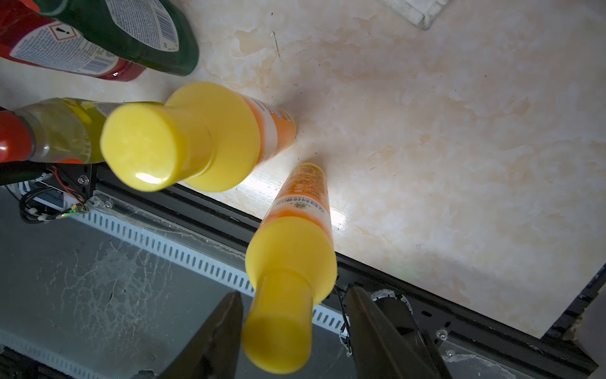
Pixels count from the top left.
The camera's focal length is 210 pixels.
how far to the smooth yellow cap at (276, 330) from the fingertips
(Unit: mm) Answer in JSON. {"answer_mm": 17}
